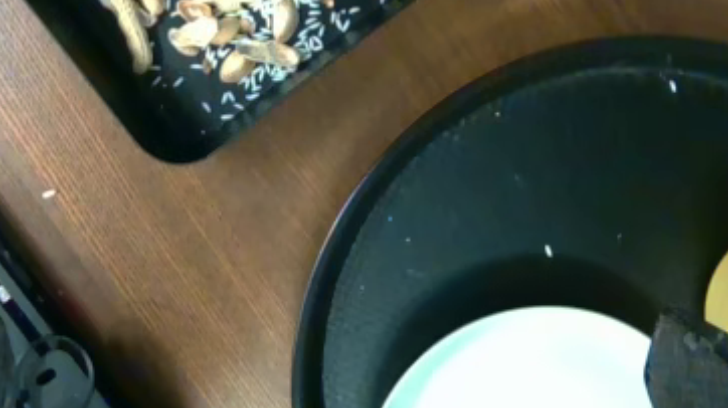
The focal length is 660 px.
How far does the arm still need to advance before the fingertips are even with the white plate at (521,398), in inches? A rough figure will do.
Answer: 7in or so.
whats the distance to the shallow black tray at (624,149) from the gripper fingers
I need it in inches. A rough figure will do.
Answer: Estimated at 12in.
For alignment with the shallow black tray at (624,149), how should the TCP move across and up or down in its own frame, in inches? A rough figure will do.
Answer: Move 6in to the right and 4in down.
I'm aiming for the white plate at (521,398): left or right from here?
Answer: Going by the photo, right.
